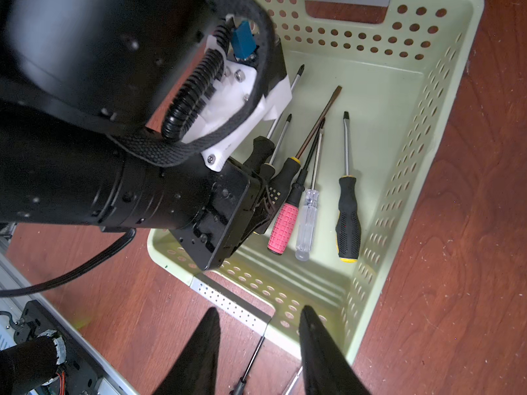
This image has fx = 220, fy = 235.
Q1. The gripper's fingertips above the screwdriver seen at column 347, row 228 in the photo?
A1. No.

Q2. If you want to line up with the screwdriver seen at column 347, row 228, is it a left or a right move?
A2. Right!

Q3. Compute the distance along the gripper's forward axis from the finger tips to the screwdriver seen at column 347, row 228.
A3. About 125 millimetres, forward only.

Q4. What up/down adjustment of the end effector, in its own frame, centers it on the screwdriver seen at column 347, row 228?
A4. It's 41 millimetres down.

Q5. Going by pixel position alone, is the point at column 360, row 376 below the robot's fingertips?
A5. Yes.

